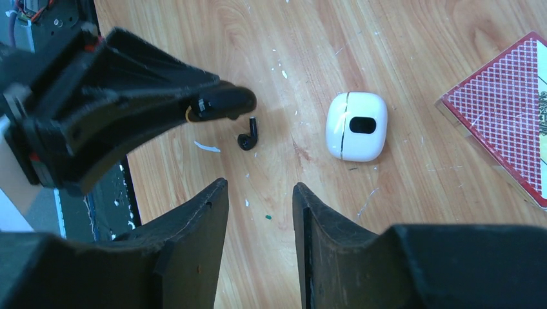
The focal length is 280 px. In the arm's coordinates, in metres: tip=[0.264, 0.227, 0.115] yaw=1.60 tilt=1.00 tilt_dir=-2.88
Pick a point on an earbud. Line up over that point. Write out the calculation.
Earbud: pixel (248, 141)
Where the gripper would land: (303, 181)
Gap right in the picture ≈ -0.050 m
Gap up in the picture ≈ 0.037 m
Picture right, in the arm's axes = (cos(yaw), sin(yaw)) = (cos(1.60), sin(1.60)) = (-0.029, 1.000)
Picture up, in the arm's axes = (-sin(yaw), cos(yaw)) = (-1.000, -0.029)
Move = gap right · picture right + gap up · picture up = -0.050 · (-0.029, 1.000) + 0.037 · (-1.000, -0.029) = (-0.036, -0.051) m
New position = tip + move = (0.264, 0.227) + (-0.036, -0.051) = (0.228, 0.176) m
Length of the move = √((-0.036)² + (-0.051)²) = 0.062 m
Lined up to begin with (within 0.02 m)? 0.062 ≥ 0.02, so no
